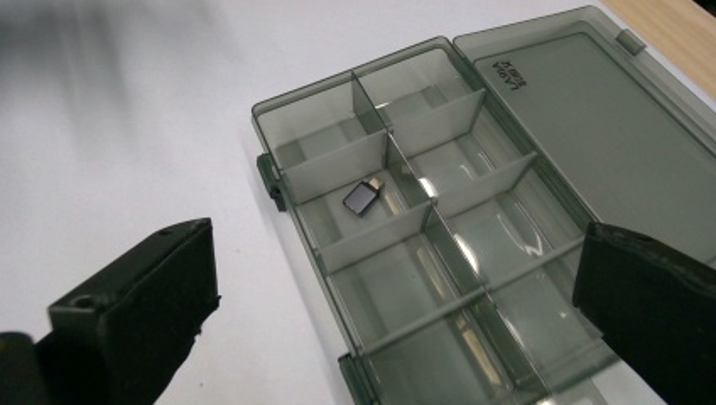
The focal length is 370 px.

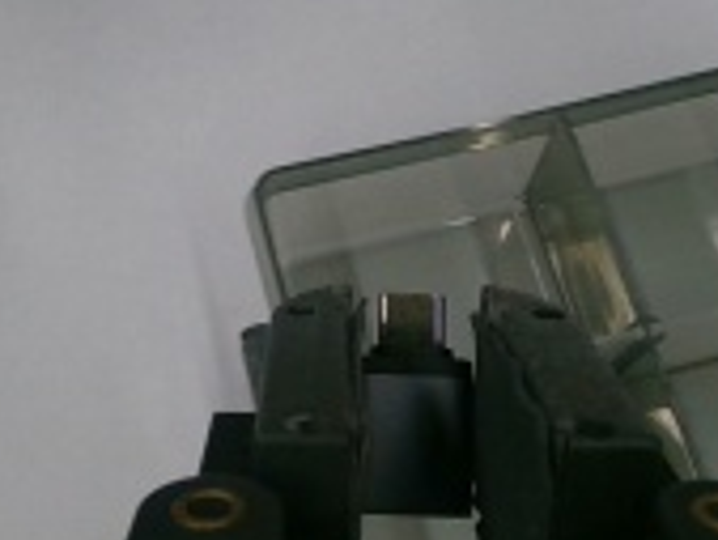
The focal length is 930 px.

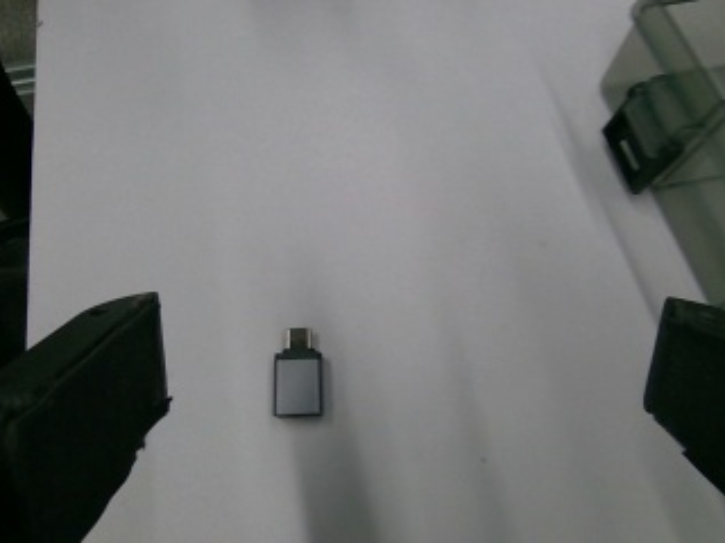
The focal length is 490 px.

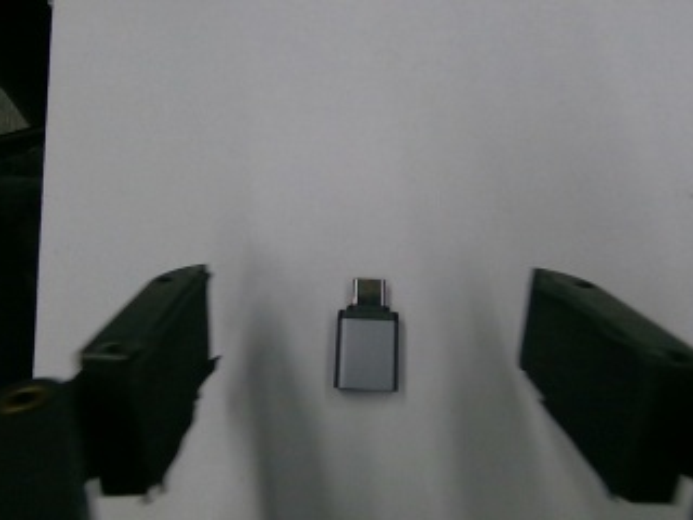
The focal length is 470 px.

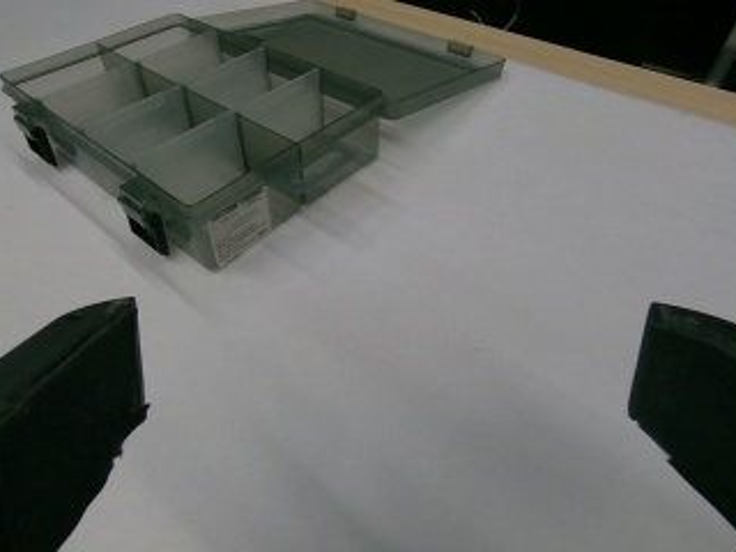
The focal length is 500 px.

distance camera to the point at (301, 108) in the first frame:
23 centimetres
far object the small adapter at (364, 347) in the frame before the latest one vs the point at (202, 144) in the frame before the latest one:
The point at (202, 144) in the frame before the latest one
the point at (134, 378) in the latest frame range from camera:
8 centimetres
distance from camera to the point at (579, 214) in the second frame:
19 centimetres
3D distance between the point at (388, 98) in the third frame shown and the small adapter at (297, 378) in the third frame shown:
11 centimetres
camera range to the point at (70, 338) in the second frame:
21 centimetres
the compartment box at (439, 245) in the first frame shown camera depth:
20 centimetres
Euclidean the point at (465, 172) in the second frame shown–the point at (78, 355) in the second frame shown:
10 centimetres
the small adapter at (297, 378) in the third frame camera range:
15 centimetres
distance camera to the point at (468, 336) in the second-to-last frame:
12 centimetres
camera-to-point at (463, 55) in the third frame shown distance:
20 centimetres
